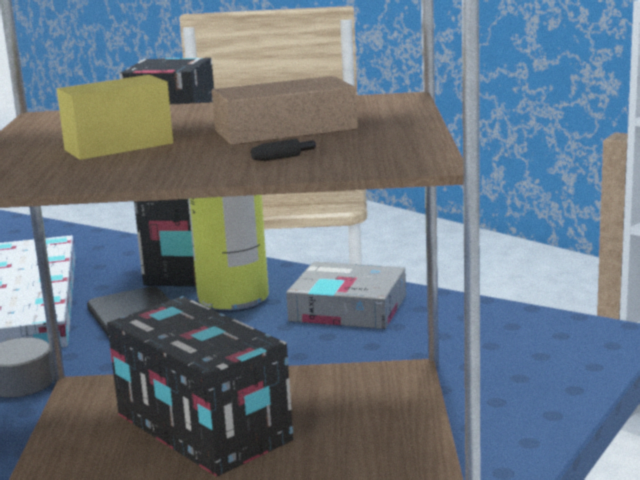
1. What's the distance between point (208, 206) and the plug @ (281, 149) in meters?
About 0.34 meters
2. By what amount is point (563, 86) deeper than the box @ (284, 109) in meters?
About 2.56 meters
3. Not the pixel distance, the real one: how far is the box @ (284, 109) from the can @ (229, 252) in meters?
About 0.31 meters
4. What's the camera depth reading for point (57, 265) in meters?
About 1.05 meters
5. Estimate how far from the lens the can @ (229, 252) is. [meters]
About 0.96 meters
